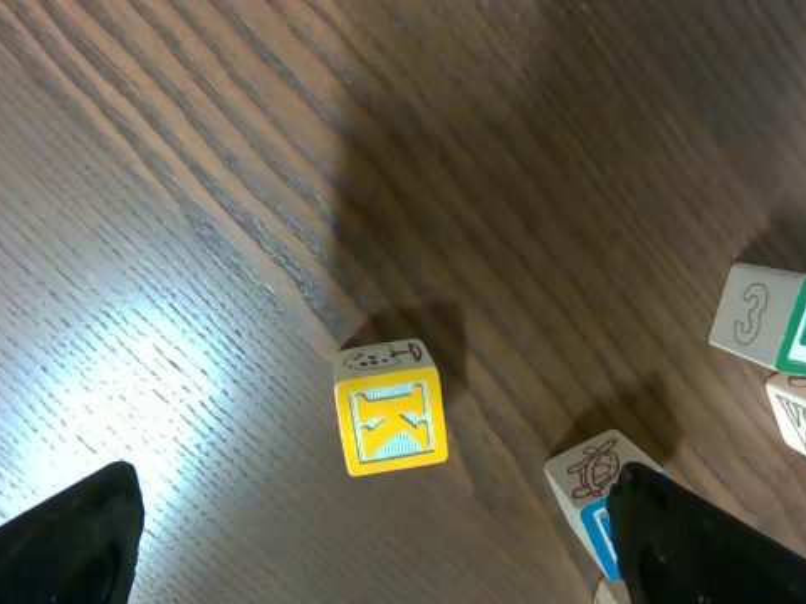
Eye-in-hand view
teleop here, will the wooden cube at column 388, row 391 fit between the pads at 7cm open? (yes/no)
Yes.
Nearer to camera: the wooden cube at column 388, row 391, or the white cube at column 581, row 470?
wooden cube
